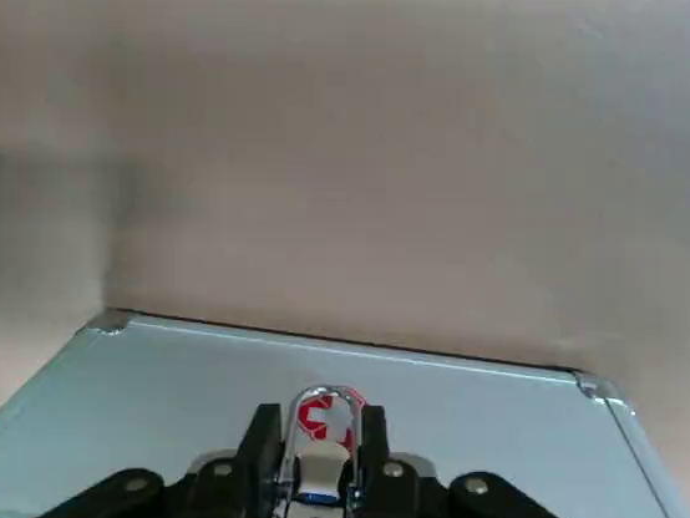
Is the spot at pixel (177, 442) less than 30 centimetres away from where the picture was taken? yes
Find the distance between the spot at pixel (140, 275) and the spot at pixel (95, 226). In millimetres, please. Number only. 29
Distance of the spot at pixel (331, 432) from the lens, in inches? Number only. 6.7
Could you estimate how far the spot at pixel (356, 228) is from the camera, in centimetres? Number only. 20.3
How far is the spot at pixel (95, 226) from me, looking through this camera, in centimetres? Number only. 21.6
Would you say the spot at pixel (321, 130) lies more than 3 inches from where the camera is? yes
